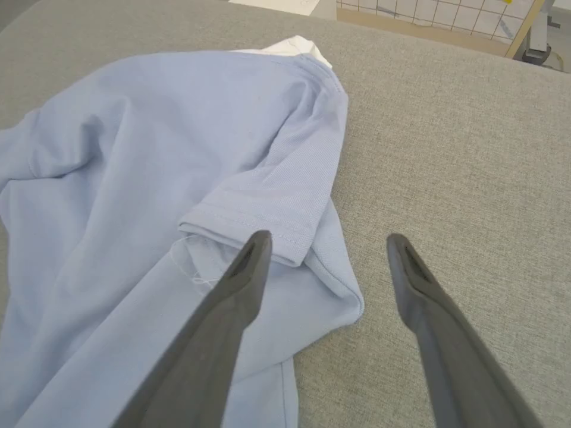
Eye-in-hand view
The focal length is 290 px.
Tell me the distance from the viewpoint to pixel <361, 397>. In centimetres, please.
Roughly 16.3 cm.
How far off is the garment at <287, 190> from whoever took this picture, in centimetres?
Maybe 18.2 cm.
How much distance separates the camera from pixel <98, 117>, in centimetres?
Its depth is about 22.9 cm.
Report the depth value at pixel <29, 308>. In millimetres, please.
208 mm, roughly.
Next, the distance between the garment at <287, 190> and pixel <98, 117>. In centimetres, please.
The distance is about 15.8 cm.
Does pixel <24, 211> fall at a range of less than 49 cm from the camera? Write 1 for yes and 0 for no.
1
